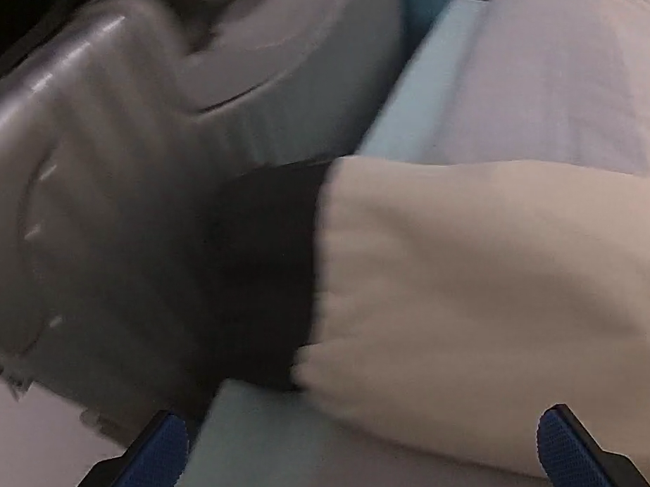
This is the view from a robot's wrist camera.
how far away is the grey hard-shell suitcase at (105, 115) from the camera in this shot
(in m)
0.128 m
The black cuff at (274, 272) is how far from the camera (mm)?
179 mm
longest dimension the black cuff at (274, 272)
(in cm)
10.0 cm
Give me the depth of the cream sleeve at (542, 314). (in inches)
5.9 in
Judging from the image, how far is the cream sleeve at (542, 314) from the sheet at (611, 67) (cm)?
31.2 cm
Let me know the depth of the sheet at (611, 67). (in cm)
30.6 cm
